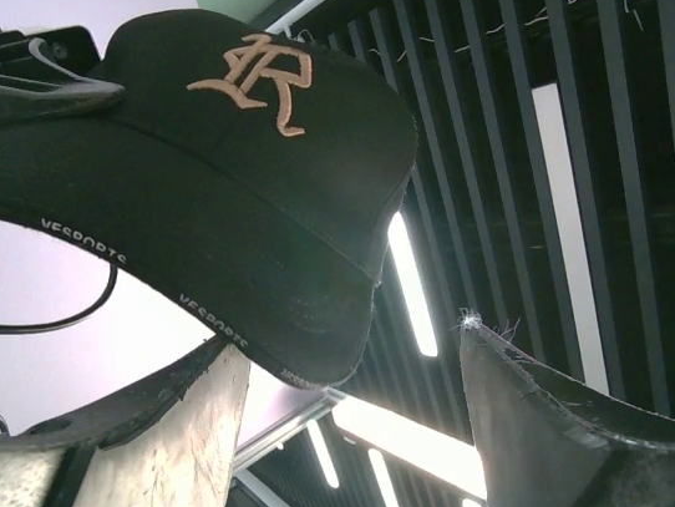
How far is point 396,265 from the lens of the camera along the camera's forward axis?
2.451 meters

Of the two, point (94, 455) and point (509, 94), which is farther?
point (509, 94)

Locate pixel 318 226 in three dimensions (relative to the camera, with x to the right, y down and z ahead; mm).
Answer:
(-7, -10, 184)

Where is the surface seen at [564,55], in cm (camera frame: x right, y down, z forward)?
(68.1, -59.3, 143.2)

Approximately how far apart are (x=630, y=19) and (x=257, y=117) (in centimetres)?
152.7

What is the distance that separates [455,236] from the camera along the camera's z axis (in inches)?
80.47

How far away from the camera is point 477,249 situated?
82.18 inches

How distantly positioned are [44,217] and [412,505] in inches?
151.63

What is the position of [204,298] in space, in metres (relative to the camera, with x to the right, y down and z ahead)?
(-0.038, 0.013, 0.140)

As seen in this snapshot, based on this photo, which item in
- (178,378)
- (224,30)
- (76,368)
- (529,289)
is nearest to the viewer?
(178,378)

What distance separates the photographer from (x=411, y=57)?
6.174 ft

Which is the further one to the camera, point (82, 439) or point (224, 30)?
point (224, 30)

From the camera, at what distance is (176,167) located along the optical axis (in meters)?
0.168

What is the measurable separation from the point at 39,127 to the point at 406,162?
0.468 ft

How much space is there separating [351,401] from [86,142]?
0.809 m

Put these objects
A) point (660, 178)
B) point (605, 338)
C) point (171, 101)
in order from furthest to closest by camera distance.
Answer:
point (605, 338) → point (660, 178) → point (171, 101)

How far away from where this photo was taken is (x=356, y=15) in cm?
208.1

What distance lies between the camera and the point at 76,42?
29.9cm

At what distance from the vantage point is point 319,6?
2.145m

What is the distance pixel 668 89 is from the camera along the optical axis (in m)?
1.277

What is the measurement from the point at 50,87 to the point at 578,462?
219mm

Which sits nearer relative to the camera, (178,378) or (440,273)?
(178,378)

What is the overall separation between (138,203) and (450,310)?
7.317 feet
